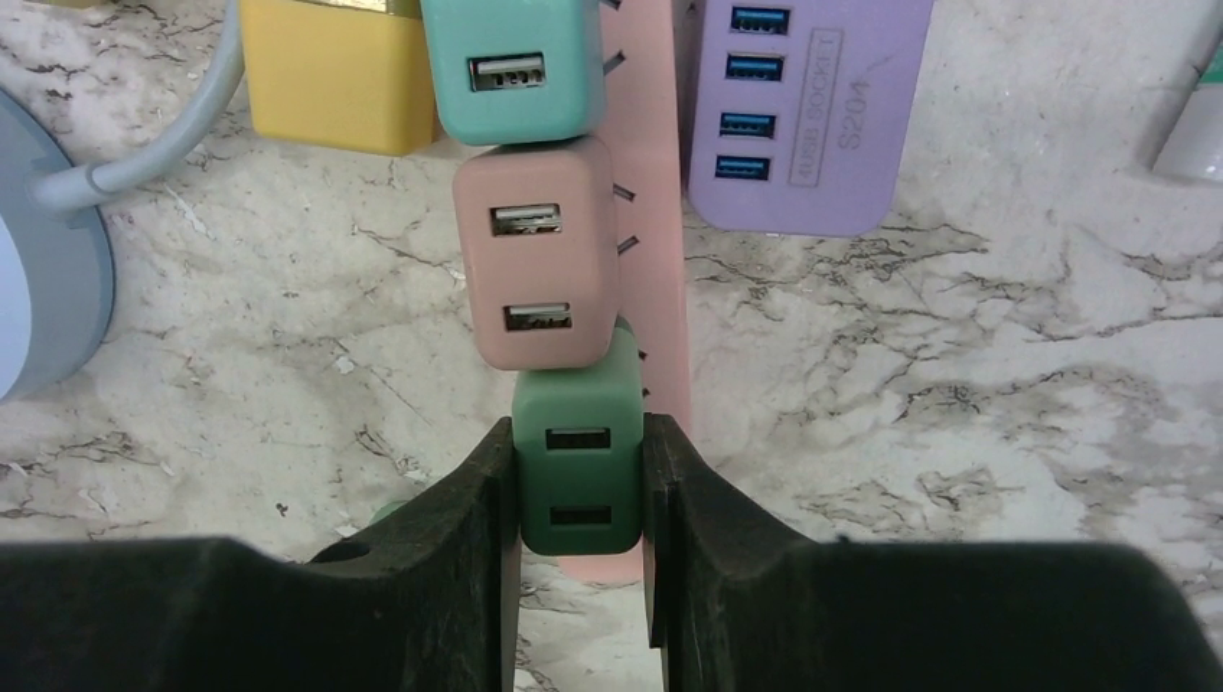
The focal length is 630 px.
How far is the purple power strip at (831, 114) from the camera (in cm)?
14.3
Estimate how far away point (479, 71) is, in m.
0.101
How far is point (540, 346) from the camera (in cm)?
11.7
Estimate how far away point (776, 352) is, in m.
0.195
